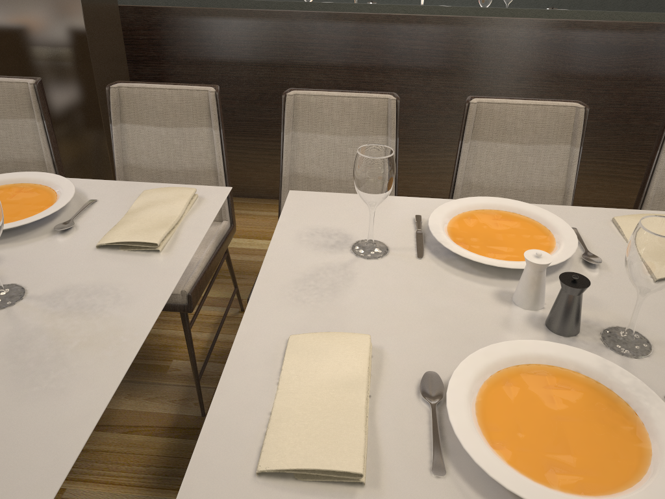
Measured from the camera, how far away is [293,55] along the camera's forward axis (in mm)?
2763

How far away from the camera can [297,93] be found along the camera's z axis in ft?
5.86

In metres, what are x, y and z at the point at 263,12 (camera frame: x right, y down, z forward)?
(-0.32, -0.99, 2.68)

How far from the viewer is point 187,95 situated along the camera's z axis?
1816 millimetres

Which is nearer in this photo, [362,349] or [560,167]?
[362,349]

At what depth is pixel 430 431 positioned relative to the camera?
2.69ft

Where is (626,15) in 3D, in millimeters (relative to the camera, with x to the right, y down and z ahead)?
(1368, -975, 2679)

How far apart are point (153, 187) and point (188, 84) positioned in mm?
483

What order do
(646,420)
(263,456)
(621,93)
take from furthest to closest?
(621,93) > (646,420) > (263,456)

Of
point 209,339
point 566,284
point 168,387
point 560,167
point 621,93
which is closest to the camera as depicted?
point 566,284

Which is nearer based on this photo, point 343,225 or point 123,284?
point 123,284

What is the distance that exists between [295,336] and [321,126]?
969mm

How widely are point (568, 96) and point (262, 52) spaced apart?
1478 mm

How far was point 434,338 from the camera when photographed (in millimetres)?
997

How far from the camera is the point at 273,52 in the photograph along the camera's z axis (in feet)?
9.07

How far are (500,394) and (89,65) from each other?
206 centimetres

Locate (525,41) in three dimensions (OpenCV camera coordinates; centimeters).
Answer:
(88, -84, 264)

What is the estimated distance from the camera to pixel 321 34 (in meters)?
2.70

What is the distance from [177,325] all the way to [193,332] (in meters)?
0.08

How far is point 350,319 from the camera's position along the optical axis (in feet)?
3.41

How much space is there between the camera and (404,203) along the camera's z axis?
1448 millimetres

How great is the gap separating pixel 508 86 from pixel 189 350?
76.2 inches

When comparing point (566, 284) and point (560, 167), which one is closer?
point (566, 284)
